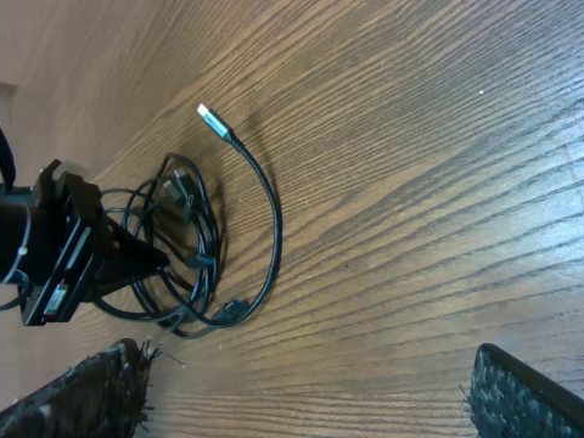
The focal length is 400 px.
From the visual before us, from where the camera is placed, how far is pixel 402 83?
217 millimetres

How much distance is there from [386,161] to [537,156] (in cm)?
7.8

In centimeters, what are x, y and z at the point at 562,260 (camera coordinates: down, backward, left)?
(1.8, -16.0, -11.5)

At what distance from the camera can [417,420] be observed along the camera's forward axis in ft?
0.678

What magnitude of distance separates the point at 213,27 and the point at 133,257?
212 mm

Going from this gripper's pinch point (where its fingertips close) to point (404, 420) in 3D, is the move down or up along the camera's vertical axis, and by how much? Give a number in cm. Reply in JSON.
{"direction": "down", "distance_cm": 7.6}

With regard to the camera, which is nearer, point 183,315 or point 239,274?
point 239,274

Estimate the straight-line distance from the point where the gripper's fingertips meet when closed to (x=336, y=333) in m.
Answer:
0.159

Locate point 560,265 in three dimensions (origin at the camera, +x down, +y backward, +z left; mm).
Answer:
(20, -161, -114)

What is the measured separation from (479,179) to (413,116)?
5.2 centimetres

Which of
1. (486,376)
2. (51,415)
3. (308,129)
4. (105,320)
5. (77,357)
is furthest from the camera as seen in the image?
(77,357)

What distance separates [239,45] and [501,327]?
0.283 m

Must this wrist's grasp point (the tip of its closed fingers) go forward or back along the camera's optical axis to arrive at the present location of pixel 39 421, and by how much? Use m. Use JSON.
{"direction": "back", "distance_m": 0.030}

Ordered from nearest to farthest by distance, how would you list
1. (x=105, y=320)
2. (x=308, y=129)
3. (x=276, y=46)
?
(x=308, y=129) < (x=276, y=46) < (x=105, y=320)

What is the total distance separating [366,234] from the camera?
0.762ft

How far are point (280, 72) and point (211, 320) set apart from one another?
0.208 m

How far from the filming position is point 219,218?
340 millimetres

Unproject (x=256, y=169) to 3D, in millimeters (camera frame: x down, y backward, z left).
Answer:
(-37, -298, 26)

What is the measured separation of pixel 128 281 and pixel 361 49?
25.5 cm

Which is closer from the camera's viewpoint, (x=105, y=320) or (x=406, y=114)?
(x=406, y=114)

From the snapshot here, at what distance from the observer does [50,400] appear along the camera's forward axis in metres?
0.068

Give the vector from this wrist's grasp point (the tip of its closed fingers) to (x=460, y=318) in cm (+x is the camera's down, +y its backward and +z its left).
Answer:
(1.5, -9.7, -7.8)

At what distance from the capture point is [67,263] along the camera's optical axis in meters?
0.283

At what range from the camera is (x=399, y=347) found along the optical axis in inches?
8.48

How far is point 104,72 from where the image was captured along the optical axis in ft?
1.780

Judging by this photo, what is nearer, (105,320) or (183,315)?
(183,315)

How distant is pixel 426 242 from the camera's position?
0.673 ft
